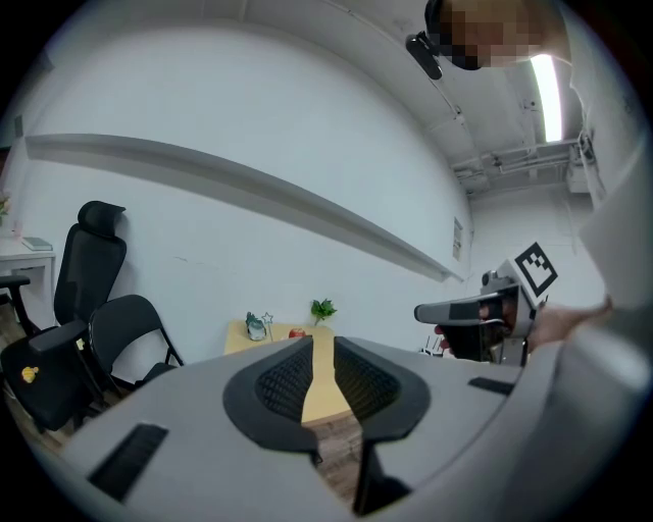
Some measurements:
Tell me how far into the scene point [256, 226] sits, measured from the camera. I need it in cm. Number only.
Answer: 79.2
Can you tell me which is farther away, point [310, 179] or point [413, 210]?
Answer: point [413, 210]
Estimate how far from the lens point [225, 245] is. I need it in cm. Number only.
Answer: 72.3
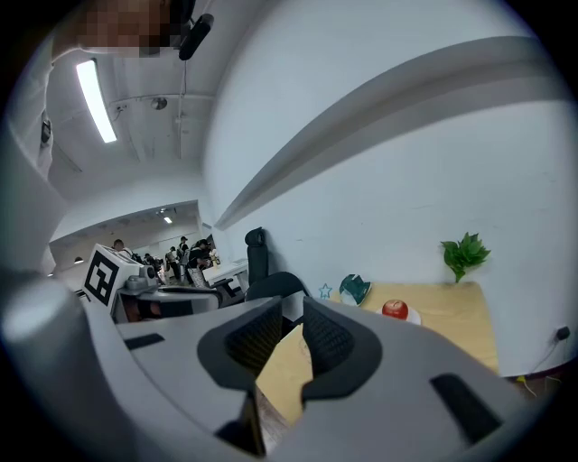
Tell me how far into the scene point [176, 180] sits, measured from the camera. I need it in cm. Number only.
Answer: 240.1
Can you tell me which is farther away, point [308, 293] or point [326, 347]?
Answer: point [308, 293]
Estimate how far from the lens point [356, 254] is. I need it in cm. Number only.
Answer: 63.9
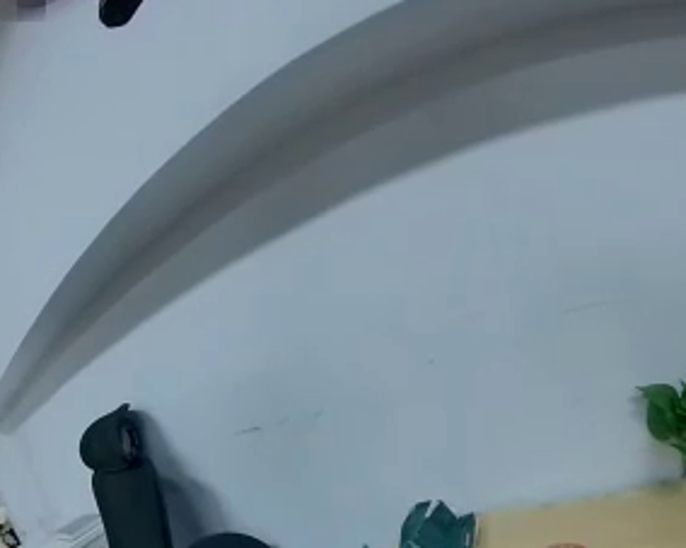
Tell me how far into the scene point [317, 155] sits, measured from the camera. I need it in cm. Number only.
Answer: 68.9
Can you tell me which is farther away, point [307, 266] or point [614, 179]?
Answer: point [307, 266]
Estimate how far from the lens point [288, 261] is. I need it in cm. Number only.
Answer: 71.7
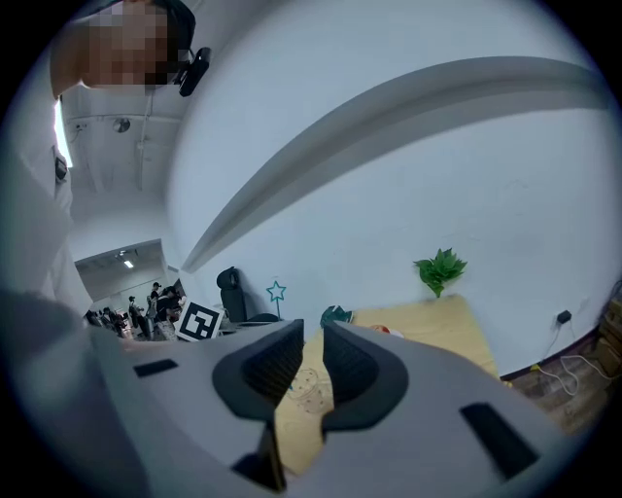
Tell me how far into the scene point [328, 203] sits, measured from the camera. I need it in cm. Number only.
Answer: 62.4
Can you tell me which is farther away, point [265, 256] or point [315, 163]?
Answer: point [265, 256]
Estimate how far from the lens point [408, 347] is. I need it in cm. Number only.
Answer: 6.1
